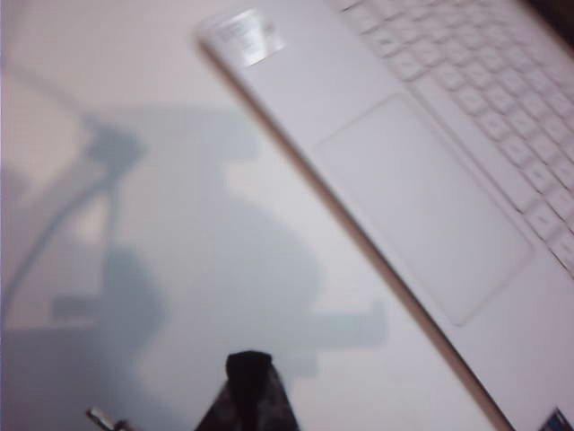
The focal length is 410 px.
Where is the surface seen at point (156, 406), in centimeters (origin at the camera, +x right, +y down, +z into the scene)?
(-5.5, 7.8, 16.6)

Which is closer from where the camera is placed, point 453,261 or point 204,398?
point 204,398

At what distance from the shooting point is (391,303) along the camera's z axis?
20.2 cm

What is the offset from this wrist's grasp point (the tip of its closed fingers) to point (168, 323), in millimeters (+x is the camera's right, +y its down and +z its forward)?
(-45, 10, 81)

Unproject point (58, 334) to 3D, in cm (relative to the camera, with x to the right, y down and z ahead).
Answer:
(-9.5, 4.9, 16.6)

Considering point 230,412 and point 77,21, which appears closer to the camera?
point 230,412

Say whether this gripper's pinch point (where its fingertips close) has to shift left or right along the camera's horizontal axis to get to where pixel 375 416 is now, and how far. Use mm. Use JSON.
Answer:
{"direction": "right", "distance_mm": 46}

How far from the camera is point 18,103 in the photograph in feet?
0.641

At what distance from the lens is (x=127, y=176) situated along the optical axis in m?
0.194

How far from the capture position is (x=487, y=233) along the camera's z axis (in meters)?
0.219

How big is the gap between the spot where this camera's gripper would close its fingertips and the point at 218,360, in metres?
0.088

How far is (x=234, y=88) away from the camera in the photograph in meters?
0.223

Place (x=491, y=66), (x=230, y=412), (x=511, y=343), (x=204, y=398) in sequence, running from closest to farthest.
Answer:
(x=230, y=412)
(x=204, y=398)
(x=511, y=343)
(x=491, y=66)

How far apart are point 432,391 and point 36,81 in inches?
9.56

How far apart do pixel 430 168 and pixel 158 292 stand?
0.506ft

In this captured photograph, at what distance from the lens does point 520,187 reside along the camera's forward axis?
232mm

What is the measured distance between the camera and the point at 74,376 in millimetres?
163

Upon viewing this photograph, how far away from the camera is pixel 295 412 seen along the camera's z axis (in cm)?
17.7

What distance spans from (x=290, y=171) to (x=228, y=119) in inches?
1.68

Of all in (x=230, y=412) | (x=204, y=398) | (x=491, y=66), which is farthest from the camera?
(x=491, y=66)

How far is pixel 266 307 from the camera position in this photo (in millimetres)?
188

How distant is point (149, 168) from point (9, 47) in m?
0.096

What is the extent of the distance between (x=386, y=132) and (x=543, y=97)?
0.376 ft

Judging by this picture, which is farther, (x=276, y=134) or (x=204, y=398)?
(x=276, y=134)

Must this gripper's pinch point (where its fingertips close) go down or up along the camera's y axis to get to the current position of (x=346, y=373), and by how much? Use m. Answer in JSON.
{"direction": "down", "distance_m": 0.036}

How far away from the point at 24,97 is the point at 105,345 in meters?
0.125

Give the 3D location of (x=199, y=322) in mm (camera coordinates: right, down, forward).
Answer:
(-41, 48, 179)
